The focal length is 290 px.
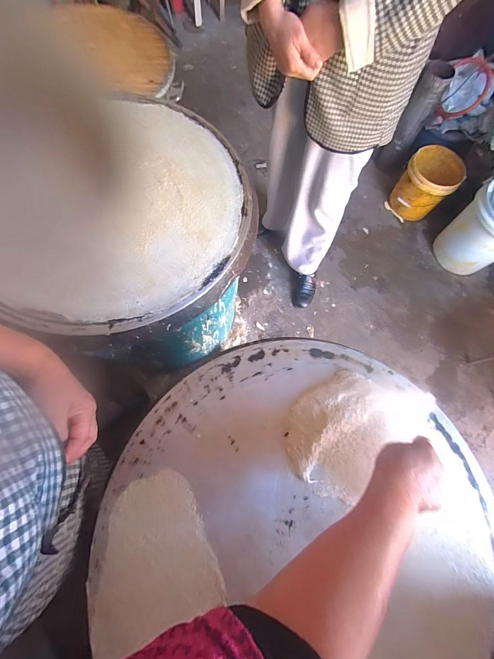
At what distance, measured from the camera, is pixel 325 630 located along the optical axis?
19.5cm

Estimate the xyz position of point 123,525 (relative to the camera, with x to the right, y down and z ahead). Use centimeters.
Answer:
(-18.3, 29.2, 44.2)

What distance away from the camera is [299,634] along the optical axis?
7.61 inches

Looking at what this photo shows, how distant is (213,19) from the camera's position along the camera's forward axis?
6.395ft

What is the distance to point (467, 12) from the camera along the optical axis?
1198mm

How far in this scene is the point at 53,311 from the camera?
0.551 meters

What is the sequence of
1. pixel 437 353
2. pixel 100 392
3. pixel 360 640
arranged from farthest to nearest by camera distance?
pixel 437 353
pixel 100 392
pixel 360 640

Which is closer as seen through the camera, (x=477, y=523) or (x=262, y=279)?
(x=477, y=523)

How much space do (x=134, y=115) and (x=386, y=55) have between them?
0.570 m

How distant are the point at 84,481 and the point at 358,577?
0.351 metres

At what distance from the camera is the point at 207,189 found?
652mm

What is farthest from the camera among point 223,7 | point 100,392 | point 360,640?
point 223,7

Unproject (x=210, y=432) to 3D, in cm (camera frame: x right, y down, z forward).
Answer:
(-5.9, 17.0, 48.6)

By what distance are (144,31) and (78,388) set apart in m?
1.390

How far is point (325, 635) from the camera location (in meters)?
0.193

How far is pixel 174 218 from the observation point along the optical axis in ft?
2.045

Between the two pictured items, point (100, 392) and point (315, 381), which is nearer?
point (315, 381)

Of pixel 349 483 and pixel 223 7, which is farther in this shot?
pixel 223 7

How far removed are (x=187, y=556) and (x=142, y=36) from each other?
1.584 meters

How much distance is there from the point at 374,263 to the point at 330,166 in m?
0.794

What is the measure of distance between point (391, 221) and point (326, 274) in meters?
0.540

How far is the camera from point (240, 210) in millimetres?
653

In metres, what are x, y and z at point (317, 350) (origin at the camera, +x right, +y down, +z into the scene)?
(0.134, 0.039, 0.549)
